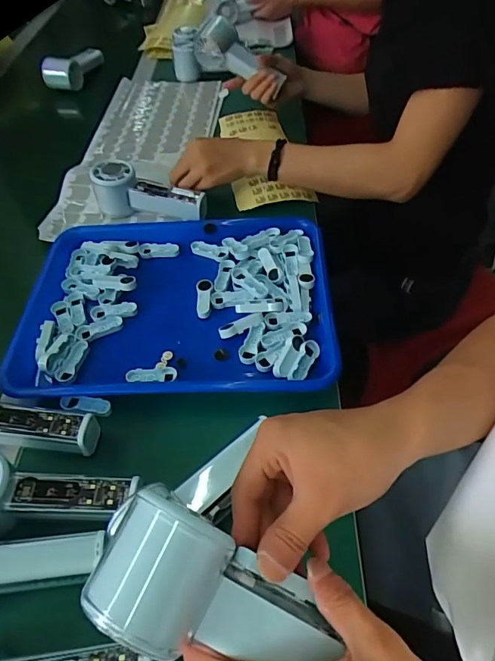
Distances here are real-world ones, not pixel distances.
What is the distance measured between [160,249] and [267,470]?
0.365 metres

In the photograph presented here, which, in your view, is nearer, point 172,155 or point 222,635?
point 222,635

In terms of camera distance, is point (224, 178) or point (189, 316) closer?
point (189, 316)

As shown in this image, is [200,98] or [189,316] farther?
[200,98]

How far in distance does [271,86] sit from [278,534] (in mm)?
664

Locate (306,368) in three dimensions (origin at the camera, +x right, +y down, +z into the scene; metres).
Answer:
(0.058, 0.037, 0.433)

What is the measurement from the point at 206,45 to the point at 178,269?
348mm

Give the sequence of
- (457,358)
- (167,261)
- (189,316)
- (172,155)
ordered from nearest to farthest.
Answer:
1. (457,358)
2. (189,316)
3. (167,261)
4. (172,155)

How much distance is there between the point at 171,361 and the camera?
0.455m

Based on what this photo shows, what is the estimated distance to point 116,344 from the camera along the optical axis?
46.8cm

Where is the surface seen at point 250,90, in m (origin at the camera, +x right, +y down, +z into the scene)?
(0.005, -0.373, 0.685)

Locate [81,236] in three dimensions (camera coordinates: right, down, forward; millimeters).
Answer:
(-205, -116, 545)

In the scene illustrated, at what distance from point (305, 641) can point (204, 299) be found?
333 millimetres

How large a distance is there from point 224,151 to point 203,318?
0.745 ft

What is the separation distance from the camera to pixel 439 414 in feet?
0.826

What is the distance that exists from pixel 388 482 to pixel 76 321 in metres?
0.370

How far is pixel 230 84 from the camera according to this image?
2.228ft

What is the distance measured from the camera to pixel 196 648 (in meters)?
0.214

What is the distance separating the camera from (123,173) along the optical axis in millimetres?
559

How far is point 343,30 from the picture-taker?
0.919m

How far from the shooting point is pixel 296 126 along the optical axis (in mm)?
781

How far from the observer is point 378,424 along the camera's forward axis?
24.9cm

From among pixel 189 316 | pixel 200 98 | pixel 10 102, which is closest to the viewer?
pixel 189 316
